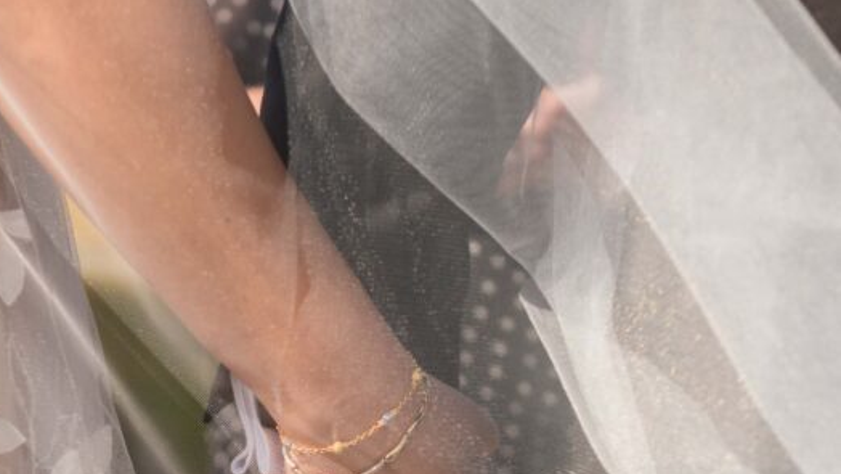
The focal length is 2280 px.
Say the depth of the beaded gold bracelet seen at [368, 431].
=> About 36.1 in.
